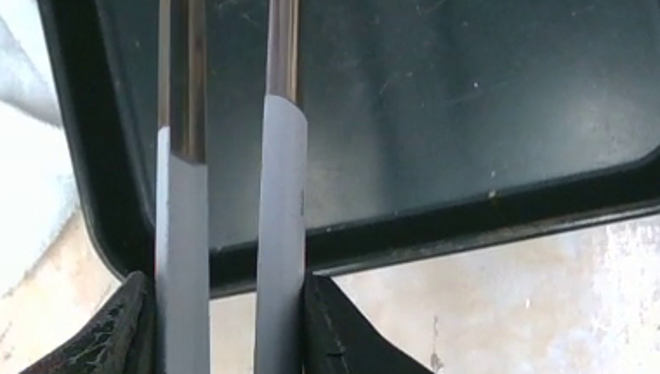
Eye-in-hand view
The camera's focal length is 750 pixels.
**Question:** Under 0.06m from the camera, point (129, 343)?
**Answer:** No.

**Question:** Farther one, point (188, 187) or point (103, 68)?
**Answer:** point (103, 68)

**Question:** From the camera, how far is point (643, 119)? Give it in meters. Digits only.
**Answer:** 0.280

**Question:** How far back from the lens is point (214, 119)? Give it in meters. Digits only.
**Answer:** 0.305

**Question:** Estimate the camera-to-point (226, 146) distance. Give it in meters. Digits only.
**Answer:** 0.305

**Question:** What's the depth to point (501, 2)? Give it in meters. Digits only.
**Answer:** 0.286

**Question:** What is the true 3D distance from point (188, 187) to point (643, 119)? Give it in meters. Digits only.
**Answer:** 0.204

